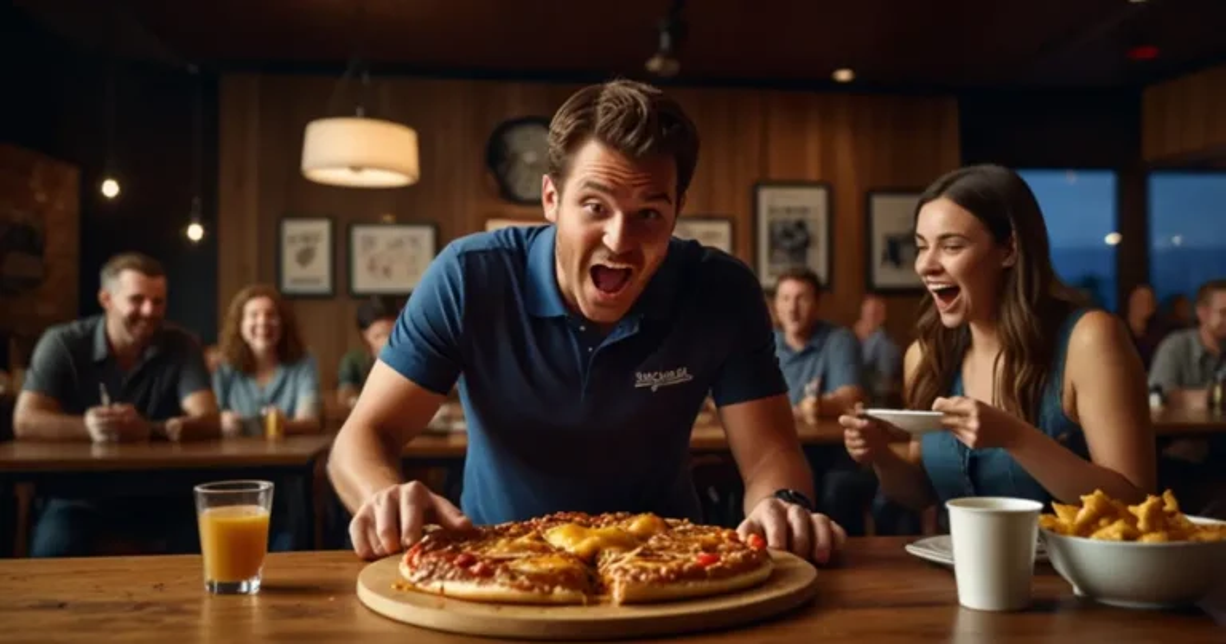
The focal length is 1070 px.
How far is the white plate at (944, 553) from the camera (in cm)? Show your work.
Edges: (905, 549), (1047, 555)
Real size ≈ 21.4 cm
Size in the image = √((1047 − 905)² + (555 − 549)²) = 142 px
Distance = focal length × real size / size in the image = 1070 × 21.4 / 142 = 161.3 cm
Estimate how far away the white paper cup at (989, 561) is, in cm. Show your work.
Edges: (994, 496), (994, 611)
Real size ≈ 13.8 cm
Size in the image = 611 − 496 = 115 px
Distance = focal length × real size / size in the image = 1070 × 13.8 / 115 = 128.4 cm
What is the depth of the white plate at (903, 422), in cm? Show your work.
Edges: (862, 413), (943, 418)
Real size ≈ 12.5 cm
Size in the image = √((943 − 862)² + (418 − 413)²) = 81 px
Distance = focal length × real size / size in the image = 1070 × 12.5 / 81 = 165.1 cm
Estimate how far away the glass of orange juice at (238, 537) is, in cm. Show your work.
Edges: (233, 480), (233, 593)
Real size ≈ 14.9 cm
Size in the image = 593 − 480 = 113 px
Distance = focal length × real size / size in the image = 1070 × 14.9 / 113 = 141.1 cm
